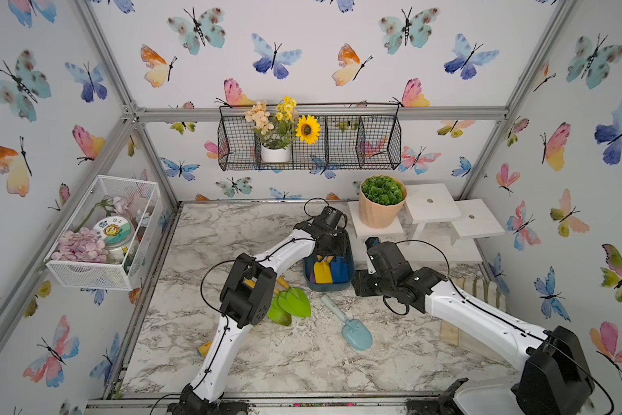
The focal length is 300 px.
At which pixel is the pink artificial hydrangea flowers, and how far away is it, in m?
(84, 244), 0.609 m
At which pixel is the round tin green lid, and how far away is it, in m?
(117, 233), 0.664 m
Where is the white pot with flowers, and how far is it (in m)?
(280, 124), 0.873 m
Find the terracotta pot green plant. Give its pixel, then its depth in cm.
(382, 197), 85.2 cm
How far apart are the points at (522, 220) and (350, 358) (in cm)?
66.8
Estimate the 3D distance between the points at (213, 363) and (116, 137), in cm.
68.6
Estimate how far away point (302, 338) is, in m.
0.888
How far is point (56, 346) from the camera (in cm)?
69.0
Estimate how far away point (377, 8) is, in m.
0.767
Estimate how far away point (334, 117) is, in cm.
94.8
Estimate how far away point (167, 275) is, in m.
1.019
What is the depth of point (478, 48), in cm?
83.2
